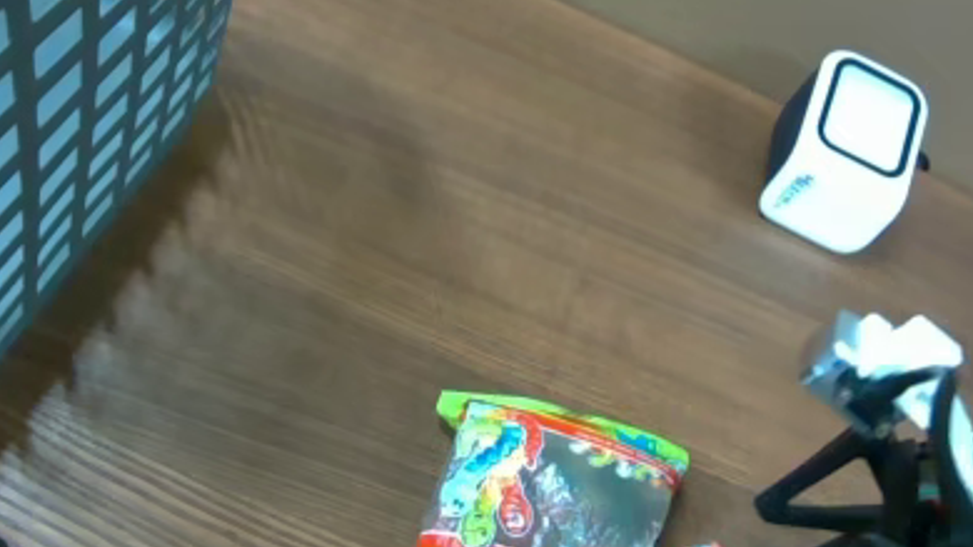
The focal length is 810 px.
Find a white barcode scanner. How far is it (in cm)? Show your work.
Location: (849, 128)
Opposite edges: (803, 236), (887, 69)
Size in pixels = √((887 − 803)² + (236 − 69)²) = 187 px
Actual size ≈ 14.0 cm
Depth = focal length × actual size / size in pixels = 810 × 14.0 / 187 = 60.6 cm
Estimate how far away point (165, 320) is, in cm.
42.3
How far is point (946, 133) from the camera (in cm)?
68.2
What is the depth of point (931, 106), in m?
0.667
